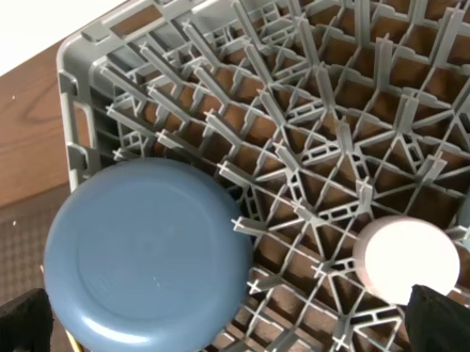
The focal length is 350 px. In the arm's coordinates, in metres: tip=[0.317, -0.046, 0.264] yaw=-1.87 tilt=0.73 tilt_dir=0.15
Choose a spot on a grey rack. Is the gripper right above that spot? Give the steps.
Grey rack: pixel (357, 108)
Spot straight below the gripper: (330, 281)
Error right in the image ≈ 0.036 m
Error up in the image ≈ 0.175 m
Image right, in the arm's axes = (cos(yaw), sin(yaw)) = (cos(-1.87), sin(-1.87)) = (-0.295, -0.956)
Image up, in the arm's axes = (-sin(yaw), cos(yaw)) = (0.956, -0.295)
Move = error right × image right + error up × image up = 0.036 × (-0.295, -0.956) + 0.175 × (0.956, -0.295) = (0.157, -0.086) m
Goal = tip + move = (0.317, -0.046) + (0.157, -0.086) = (0.474, -0.132) m
Length of the move = √(0.157² + (-0.086)²) = 0.179 m
Lined up (within 0.02 m)? 0.179 ≥ 0.02, so no
